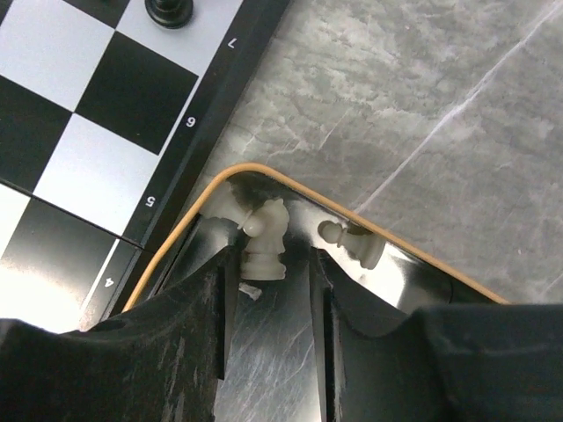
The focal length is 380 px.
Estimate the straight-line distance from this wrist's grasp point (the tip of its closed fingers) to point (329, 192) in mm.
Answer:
37

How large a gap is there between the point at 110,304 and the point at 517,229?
0.574 feet

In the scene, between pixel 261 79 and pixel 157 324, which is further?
pixel 261 79

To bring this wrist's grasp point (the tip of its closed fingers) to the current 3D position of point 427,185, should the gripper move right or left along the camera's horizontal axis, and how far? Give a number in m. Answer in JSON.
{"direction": "right", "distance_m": 0.066}

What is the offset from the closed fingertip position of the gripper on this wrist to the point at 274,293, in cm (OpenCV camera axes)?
(0.0, 1.6, 1.1)

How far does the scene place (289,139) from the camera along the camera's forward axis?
157 millimetres

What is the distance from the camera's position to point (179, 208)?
0.459 feet

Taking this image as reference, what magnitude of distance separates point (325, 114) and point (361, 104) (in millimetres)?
16

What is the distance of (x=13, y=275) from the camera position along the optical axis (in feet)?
0.441

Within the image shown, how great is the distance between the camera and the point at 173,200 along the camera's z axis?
0.138 metres

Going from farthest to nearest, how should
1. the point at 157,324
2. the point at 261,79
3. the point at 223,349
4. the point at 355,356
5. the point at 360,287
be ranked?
1. the point at 261,79
2. the point at 223,349
3. the point at 360,287
4. the point at 157,324
5. the point at 355,356

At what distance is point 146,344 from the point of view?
0.064m

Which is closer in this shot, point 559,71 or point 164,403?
point 164,403

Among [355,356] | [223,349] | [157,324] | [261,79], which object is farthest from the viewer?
[261,79]

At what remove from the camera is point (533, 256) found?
17.4 cm

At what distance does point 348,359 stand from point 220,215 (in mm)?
88

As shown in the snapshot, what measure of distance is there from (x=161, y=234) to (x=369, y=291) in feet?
0.257

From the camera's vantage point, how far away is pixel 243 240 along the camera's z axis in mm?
154

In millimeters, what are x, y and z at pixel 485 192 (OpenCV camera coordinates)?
(91, -8, 168)

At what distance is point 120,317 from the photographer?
8.8 centimetres

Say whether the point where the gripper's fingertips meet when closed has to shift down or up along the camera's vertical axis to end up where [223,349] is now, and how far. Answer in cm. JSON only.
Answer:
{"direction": "down", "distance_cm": 2.8}

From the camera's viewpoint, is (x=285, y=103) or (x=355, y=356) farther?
(x=285, y=103)

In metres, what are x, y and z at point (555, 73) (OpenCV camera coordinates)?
(0.122, -0.061, 0.166)

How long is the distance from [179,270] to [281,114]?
7.5cm

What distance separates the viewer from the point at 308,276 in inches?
6.32

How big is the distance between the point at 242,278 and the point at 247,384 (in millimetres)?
47

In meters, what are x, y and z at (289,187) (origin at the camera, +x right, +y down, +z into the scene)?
(0.003, -0.009, 0.148)
